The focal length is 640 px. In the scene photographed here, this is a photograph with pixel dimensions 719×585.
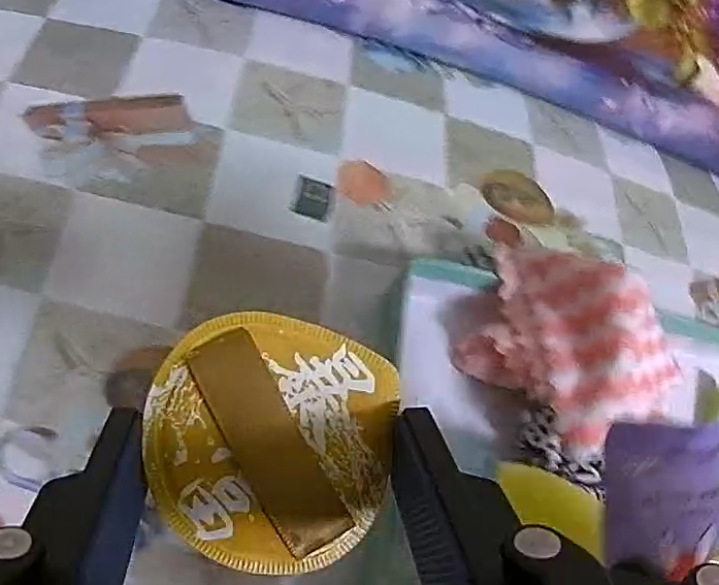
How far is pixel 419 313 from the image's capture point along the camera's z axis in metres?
0.323

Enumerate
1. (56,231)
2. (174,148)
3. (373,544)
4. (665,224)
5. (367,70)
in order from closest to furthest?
(373,544), (56,231), (174,148), (367,70), (665,224)

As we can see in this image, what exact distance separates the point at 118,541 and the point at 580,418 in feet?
0.726

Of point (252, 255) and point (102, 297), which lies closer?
point (102, 297)

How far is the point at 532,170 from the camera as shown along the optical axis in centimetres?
40.4

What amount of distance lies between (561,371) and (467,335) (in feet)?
0.203

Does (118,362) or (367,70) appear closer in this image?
(118,362)

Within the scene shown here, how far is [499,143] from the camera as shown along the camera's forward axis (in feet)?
1.329

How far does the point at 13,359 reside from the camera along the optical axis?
24.8cm

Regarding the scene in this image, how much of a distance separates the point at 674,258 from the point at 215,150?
321 mm

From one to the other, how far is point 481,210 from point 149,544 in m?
0.258

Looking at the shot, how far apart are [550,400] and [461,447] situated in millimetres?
50

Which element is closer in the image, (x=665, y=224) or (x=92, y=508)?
(x=92, y=508)

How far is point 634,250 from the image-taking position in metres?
0.403

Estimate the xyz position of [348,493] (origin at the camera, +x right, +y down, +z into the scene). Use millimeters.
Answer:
(-1, 38, 116)

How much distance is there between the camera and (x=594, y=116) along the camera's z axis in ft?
1.482

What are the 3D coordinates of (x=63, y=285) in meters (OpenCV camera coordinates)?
(-0.136, -0.002, 0.270)

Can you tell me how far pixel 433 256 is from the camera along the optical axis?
34.6 cm

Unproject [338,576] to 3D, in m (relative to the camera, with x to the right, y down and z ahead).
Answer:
(-0.006, 0.123, 0.255)

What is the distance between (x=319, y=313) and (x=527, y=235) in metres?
0.147

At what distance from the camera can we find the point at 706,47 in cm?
40.8

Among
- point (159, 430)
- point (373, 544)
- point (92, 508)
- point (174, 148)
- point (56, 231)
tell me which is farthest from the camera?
point (174, 148)

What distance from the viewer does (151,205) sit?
30.4 cm
